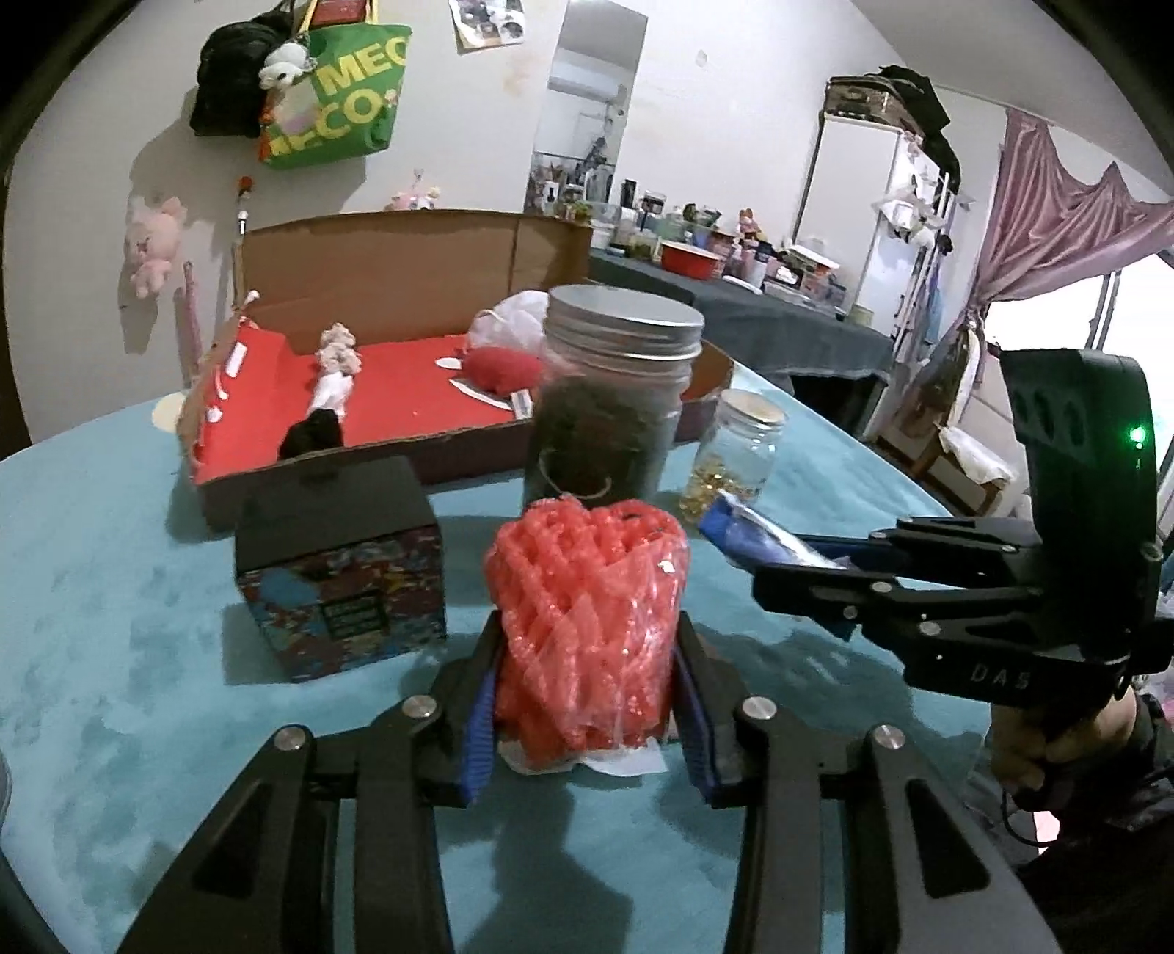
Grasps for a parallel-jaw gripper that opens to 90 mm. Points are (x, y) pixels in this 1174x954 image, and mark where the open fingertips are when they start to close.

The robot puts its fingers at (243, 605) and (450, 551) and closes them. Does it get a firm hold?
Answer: Yes

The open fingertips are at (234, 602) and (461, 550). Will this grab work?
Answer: Yes

